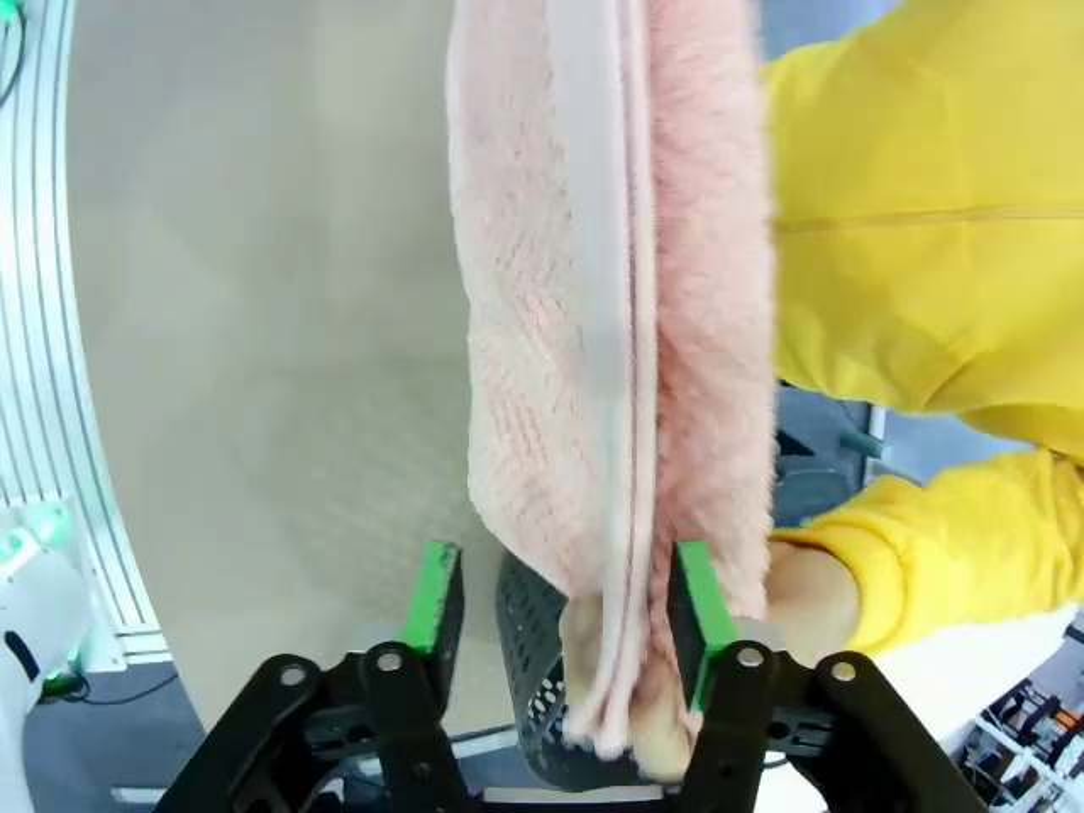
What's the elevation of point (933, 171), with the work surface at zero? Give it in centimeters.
24.5

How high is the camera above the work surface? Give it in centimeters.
52.3

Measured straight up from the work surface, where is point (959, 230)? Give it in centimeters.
26.4

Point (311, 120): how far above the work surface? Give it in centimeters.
0.0

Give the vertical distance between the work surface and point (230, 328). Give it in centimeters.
0.0

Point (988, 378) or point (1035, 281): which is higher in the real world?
point (1035, 281)

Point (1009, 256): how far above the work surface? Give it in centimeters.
30.1

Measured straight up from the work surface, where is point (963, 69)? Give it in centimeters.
27.8

